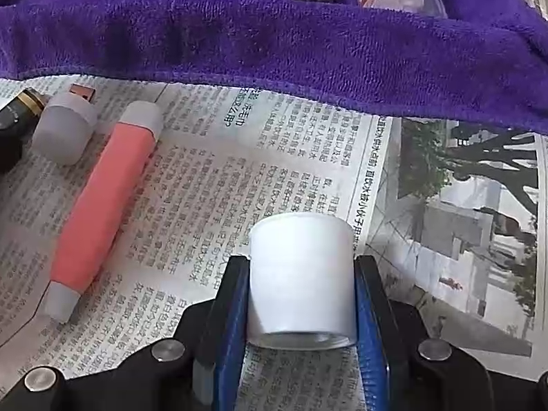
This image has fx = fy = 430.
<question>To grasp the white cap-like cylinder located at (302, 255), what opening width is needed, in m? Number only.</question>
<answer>0.026</answer>
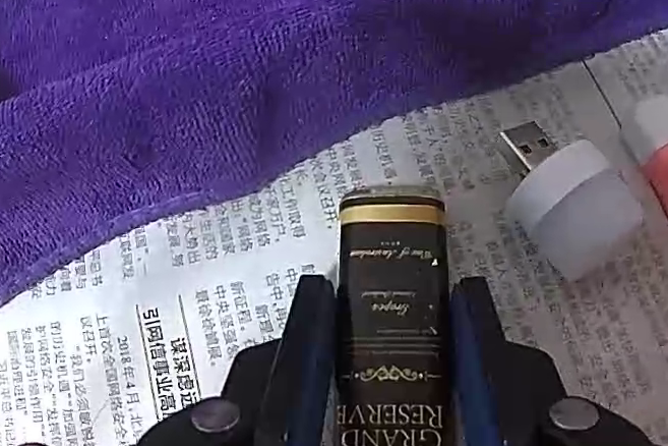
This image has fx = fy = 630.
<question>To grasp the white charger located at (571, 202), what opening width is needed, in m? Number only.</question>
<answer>0.022</answer>
